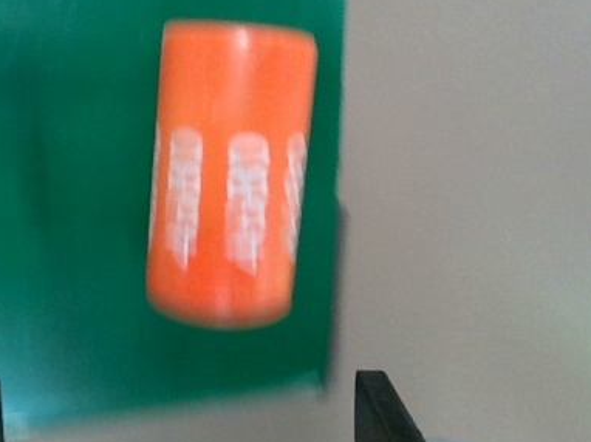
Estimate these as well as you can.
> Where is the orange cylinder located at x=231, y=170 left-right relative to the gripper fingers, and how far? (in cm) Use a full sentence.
The arm's lateral step to align the jaws with the orange cylinder located at x=231, y=170 is 1.4cm to the right.
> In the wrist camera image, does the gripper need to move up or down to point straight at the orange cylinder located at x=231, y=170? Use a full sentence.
In the wrist camera frame, the gripper points at the orange cylinder located at x=231, y=170 by going up.
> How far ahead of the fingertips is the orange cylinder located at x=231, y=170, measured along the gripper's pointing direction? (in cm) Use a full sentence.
Along the tool axis, the orange cylinder located at x=231, y=170 sits beyond the tool tip by 1.6cm.
